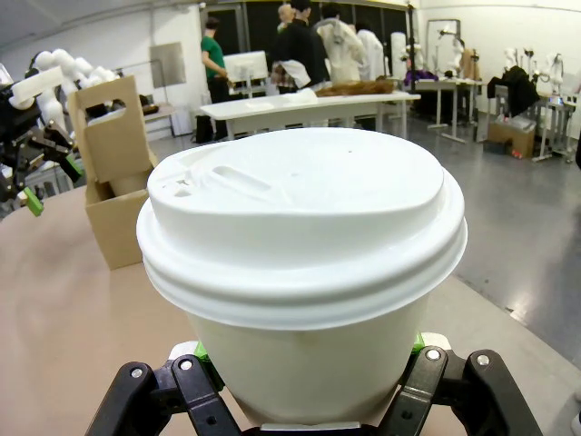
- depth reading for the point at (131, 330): 0.28 meters
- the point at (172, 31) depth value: 4.67 meters
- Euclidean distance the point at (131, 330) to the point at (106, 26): 5.96 meters
